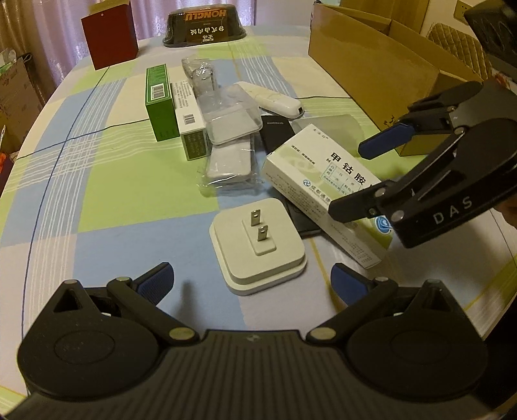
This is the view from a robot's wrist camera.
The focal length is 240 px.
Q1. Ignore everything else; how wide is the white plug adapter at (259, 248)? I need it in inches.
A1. 2.4 in

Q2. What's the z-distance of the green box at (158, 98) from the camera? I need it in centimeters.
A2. 22.9 cm

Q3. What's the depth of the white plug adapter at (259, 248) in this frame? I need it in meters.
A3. 0.160 m

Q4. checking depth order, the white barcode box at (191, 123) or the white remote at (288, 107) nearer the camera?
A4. the white barcode box

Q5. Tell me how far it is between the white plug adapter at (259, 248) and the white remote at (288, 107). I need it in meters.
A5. 0.205 m

